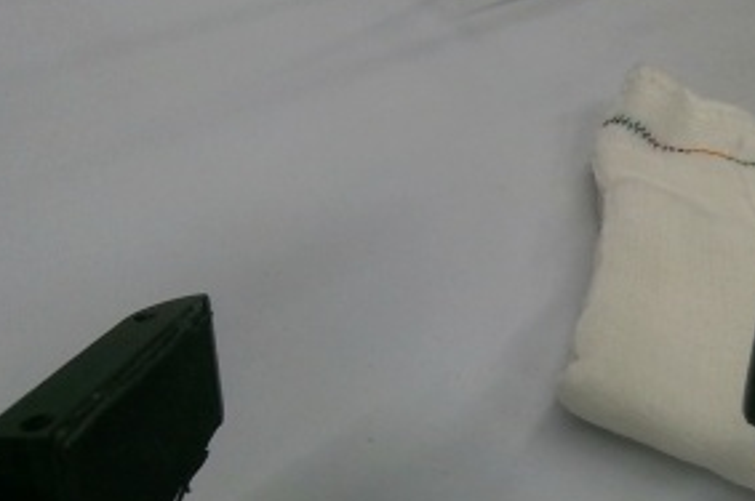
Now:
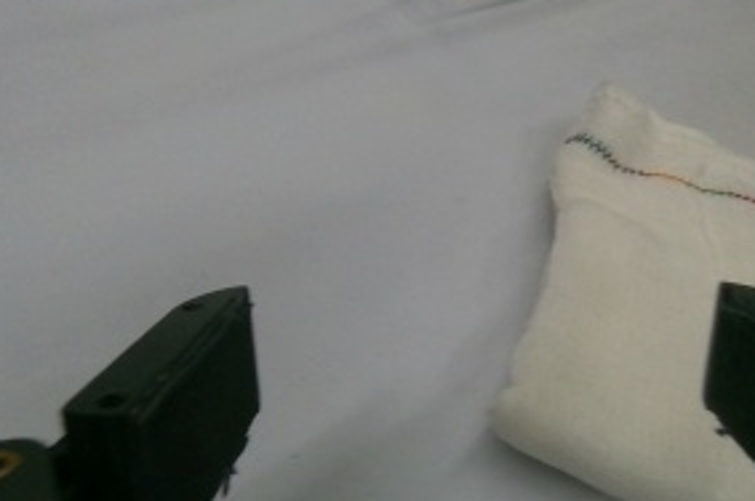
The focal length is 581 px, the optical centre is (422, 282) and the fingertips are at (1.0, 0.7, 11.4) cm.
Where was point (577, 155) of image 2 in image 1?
[617, 137]
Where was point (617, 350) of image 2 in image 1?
[678, 320]
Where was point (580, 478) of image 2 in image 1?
[651, 445]
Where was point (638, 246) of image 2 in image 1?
[687, 220]
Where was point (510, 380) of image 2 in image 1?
[575, 355]
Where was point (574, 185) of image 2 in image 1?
[617, 165]
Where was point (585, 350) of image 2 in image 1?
[647, 321]
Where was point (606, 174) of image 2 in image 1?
[647, 153]
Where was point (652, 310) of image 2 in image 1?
[707, 280]
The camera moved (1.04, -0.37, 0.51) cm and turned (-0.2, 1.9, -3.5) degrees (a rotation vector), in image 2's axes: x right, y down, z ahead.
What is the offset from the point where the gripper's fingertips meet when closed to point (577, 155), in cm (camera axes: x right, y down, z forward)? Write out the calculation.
In image 1: (617, 137)
Lens distortion: small
With the camera's turn undone = (617, 137) rotated by (0.2, -1.9, 3.5) degrees = (604, 148)
Shift in x = 604 - 577 = 27 px
Pixels from centre = 604 - 422 = 182 px
Depth = (focal length * move right - pixels from centre * move ahead) / shift = (581 * 1.04 - 182 * 0.51) / 27 = (604.24 - 92.82) / 27 = 511.42 / 27 = 18.9 cm
Right of the camera = (x - centre x) * depth / focal length = (577 - 422) * 18.9 / 581 = 5.0 cm
Down from the camera = (y - centre y) * depth / focal length = (155 - 282) * 18.9 / 581 = -4.1 cm
From the fingertips = (right, down, depth) - fingertips = (5.0, -4.1, 18.9) - (1.0, 0.7, 11.4) = (4.0, -4.8, 7.5) cm
Would closing now pinch that exact spot? no
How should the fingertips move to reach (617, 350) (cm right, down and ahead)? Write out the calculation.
In image 1: (678, 320)
Lens distortion: small
With the camera's turn undone = (678, 320) rotated by (0.2, -1.9, 3.5) degrees = (653, 332)
Shift in x = 653 - 617 = 36 px
Pixels from centre = 653 - 422 = 231 px
Depth = (focal length * move right - pixels from centre * move ahead) / shift = (581 * 1.04 - 231 * 0.51) / 36 = (604.24 - 117.81) / 36 = 486.43 / 36 = 13.5 cm
Right of the camera = (x - centre x) * depth / focal length = (617 - 422) * 13.5 / 581 = 4.5 cm
Down from the camera = (y - centre y) * depth / focal length = (350 - 282) * 13.5 / 581 = 1.6 cm
From the fingertips = (right, down, depth) - fingertips = (4.5, 1.6, 13.5) - (1.0, 0.7, 11.4) = (3.5, 0.9, 2.1) cm
Would closing now pinch that exact spot? no
